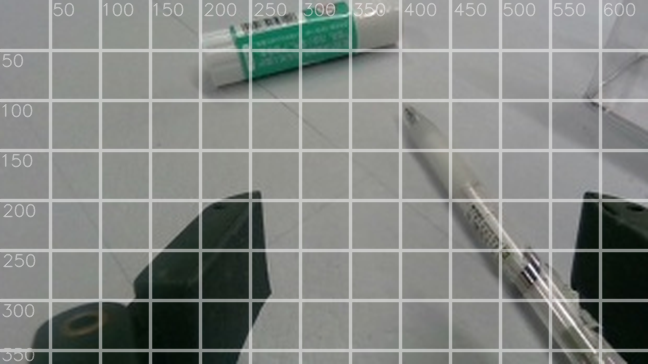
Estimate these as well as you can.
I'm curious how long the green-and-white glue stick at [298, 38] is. 3.9 in
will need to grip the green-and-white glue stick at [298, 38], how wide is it 1.0 in
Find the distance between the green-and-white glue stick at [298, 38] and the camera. 8.3 in
